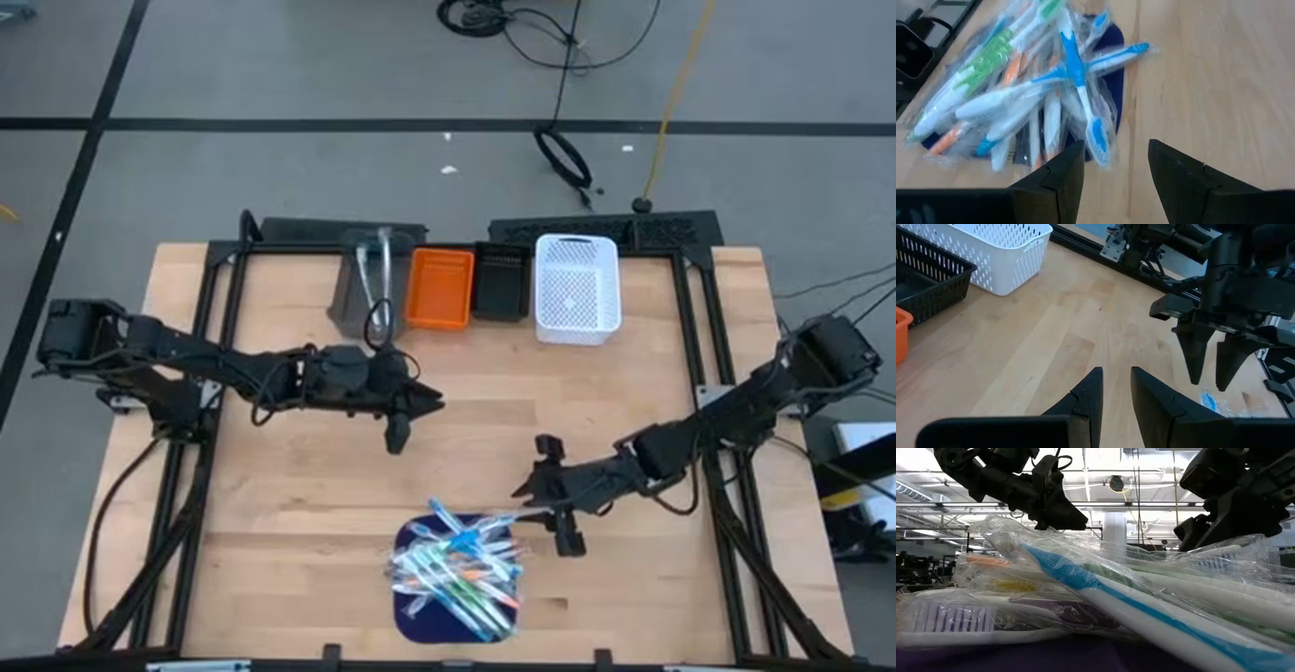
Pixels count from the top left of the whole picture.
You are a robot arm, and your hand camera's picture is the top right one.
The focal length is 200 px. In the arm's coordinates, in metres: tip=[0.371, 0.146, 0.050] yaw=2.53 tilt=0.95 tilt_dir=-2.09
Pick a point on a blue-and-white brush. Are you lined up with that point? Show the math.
Blue-and-white brush: at (1081, 88)
Going straight down, the gripper lands at: (1119, 174)
Gap right in the image ≈ -0.024 m
Gap up in the image ≈ 0.057 m
Image right, in the arm's axes = (cos(yaw), sin(yaw)) = (cos(2.53), sin(2.53)) = (-0.819, 0.574)
Image up, in the arm's axes = (-sin(yaw), cos(yaw)) = (-0.574, -0.819)
Move = gap right × image right + gap up × image up = -0.024 × (-0.819, 0.574) + 0.057 × (-0.574, -0.819) = (-0.013, -0.060) m
Goal = tip + move = (0.371, 0.146) + (-0.013, -0.060) = (0.358, 0.086) m
Distance to move = √((-0.013)² + (-0.060)²) = 0.061 m
Lined up (within 0.02 m)? 0.061 ≥ 0.02, so no
